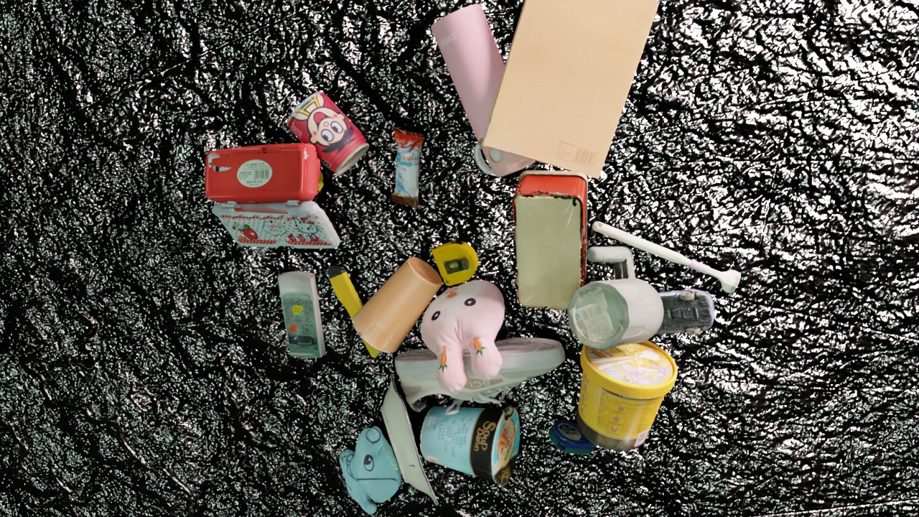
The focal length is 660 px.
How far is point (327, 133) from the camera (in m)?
0.835
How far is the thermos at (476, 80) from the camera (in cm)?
80.7
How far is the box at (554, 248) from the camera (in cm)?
80.7
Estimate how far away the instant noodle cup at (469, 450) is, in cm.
94.0
